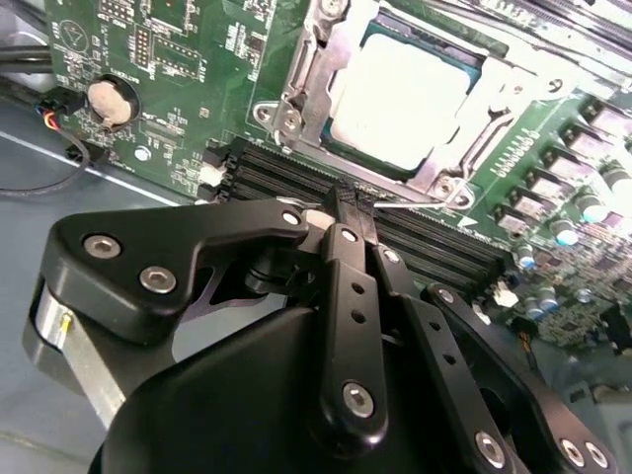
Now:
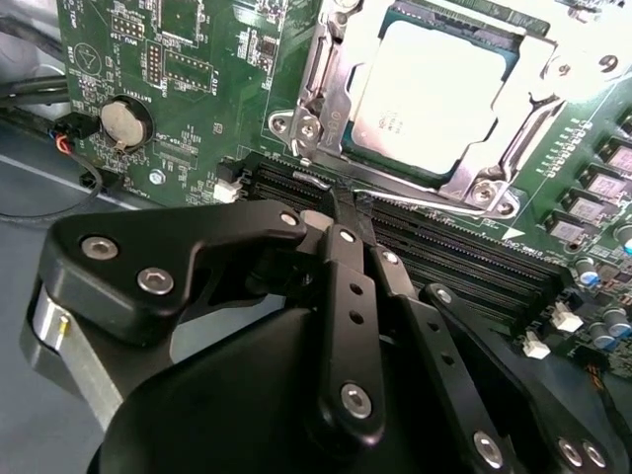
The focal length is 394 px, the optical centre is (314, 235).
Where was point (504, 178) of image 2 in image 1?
[462, 175]
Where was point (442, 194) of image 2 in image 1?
[409, 186]
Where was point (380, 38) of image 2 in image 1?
[361, 46]
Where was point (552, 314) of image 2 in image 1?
[494, 291]
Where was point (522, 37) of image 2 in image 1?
[485, 57]
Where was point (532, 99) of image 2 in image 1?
[490, 110]
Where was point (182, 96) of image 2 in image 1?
[169, 80]
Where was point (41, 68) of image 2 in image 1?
[20, 36]
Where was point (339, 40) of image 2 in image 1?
[323, 44]
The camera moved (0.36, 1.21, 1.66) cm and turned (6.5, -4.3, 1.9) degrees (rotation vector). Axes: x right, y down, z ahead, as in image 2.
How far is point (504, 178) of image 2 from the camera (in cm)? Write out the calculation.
In image 1: (462, 175)
Lens distortion: small
With the camera's turn undone = (462, 175) rotated by (-6.5, 4.3, -1.9) degrees = (493, 214)
Shift in y = 214 - 178 = 36 px
Pixels from centre = 214 - 235 = -21 px
Depth = (focal length × move down - pixels from centre × move ahead) / shift = (394 × 1.21 - (-21) × 1.66) / 36 = (476.74 - (-34.86)) / 36 = 511.6 / 36 = 14.2 cm
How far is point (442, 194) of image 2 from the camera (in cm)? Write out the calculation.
In image 1: (409, 186)
Lens distortion: small
With the camera's turn undone = (409, 186) rotated by (-6.5, 4.3, -1.9) degrees = (439, 227)
Shift in y = 227 - 194 = 33 px
Pixels from centre = 227 - 235 = -8 px
Depth = (focal length × move down - pixels from centre × move ahead) / shift = (394 × 1.21 - (-8) × 1.66) / 33 = (476.74 - (-13.28)) / 33 = 490.02 / 33 = 14.8 cm
